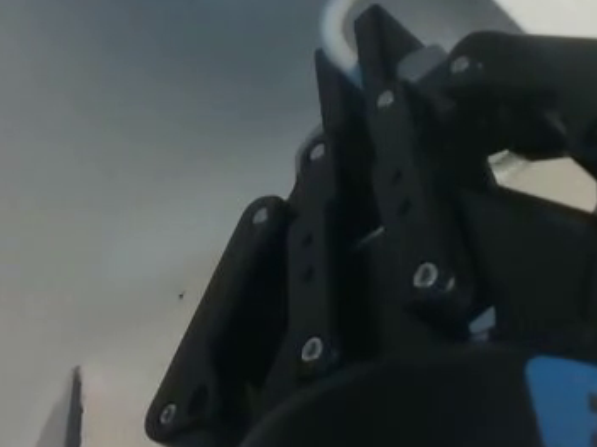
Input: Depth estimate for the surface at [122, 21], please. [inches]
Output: 19.8
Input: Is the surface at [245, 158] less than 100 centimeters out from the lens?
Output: yes
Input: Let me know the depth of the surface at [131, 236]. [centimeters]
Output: 54.4
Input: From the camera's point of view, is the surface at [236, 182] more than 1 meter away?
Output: no
